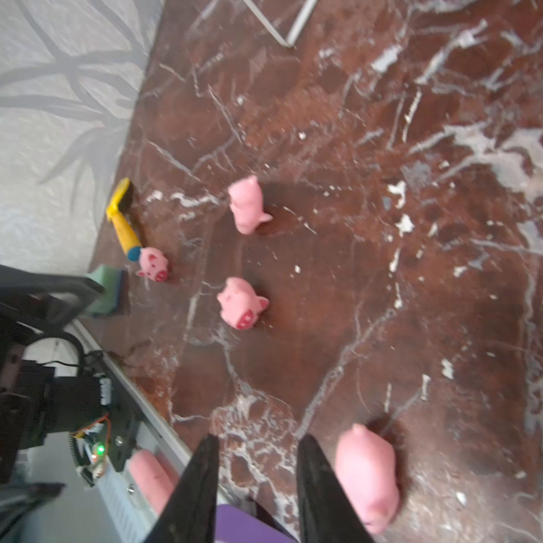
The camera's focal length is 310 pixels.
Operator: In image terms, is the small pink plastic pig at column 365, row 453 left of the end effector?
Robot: no
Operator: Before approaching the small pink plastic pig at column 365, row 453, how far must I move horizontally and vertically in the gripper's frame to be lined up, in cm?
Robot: Shift 6.0 centimeters right and 6.2 centimeters down.
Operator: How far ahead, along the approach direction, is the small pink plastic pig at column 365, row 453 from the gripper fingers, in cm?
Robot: That'd be 4.0 centimeters.
